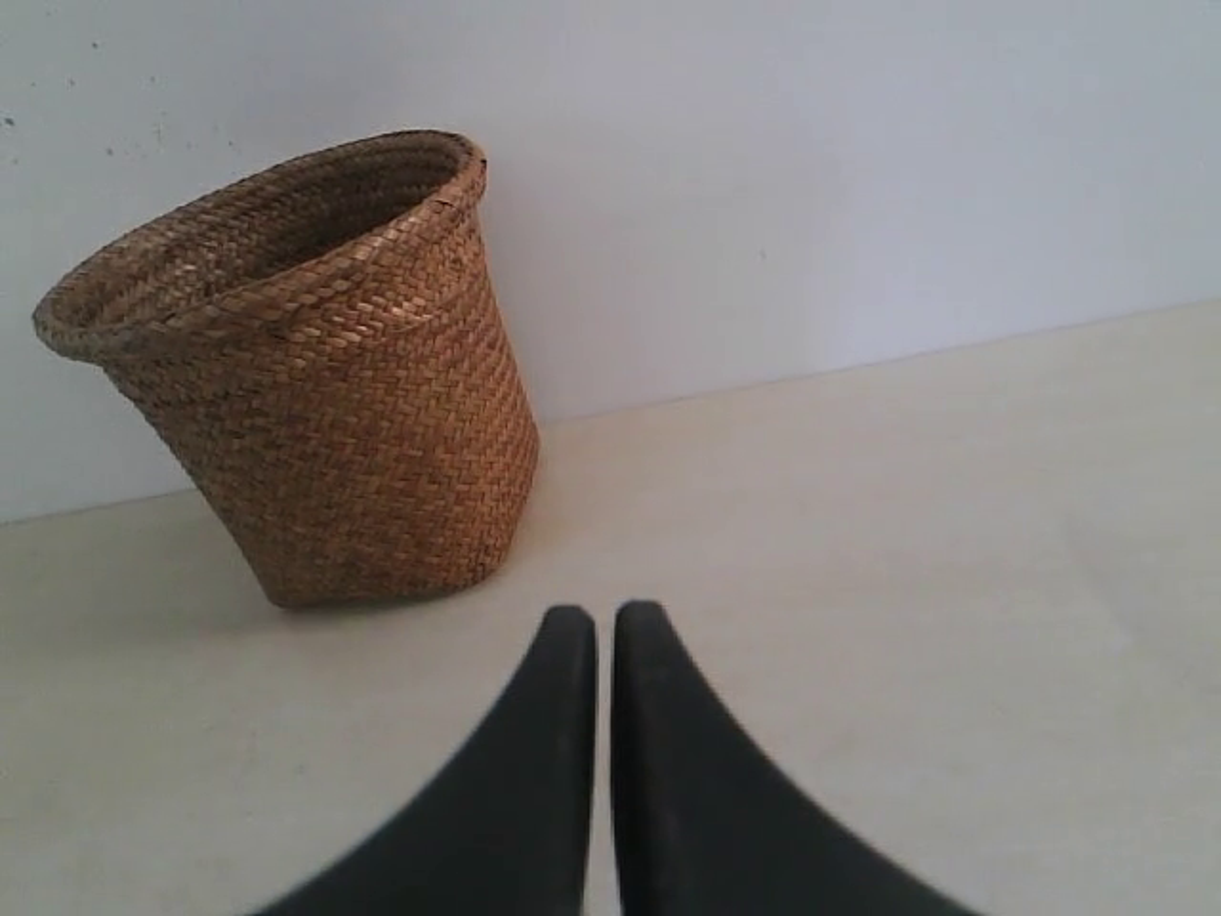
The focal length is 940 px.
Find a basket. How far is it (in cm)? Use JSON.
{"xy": [302, 333], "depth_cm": 47.4}
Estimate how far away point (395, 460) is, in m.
0.55
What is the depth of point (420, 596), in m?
0.62
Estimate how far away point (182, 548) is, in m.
0.77
